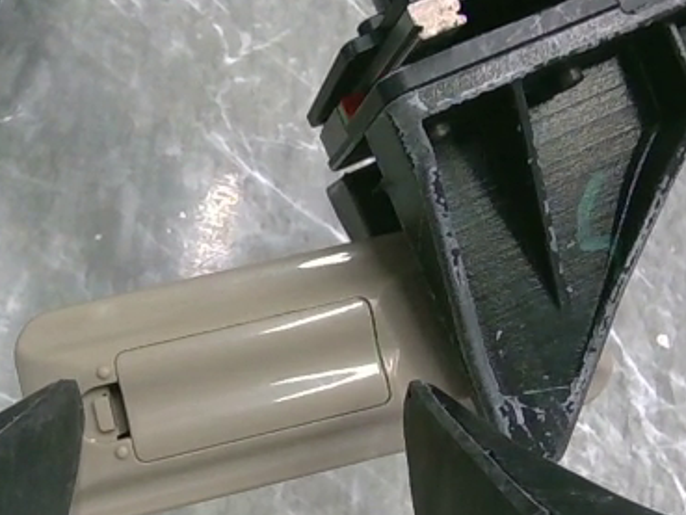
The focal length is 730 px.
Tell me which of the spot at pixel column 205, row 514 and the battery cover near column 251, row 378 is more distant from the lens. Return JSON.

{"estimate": "spot at pixel column 205, row 514"}

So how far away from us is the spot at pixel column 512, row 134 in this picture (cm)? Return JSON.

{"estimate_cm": 15.1}

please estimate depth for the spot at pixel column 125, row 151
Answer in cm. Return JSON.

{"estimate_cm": 36.1}

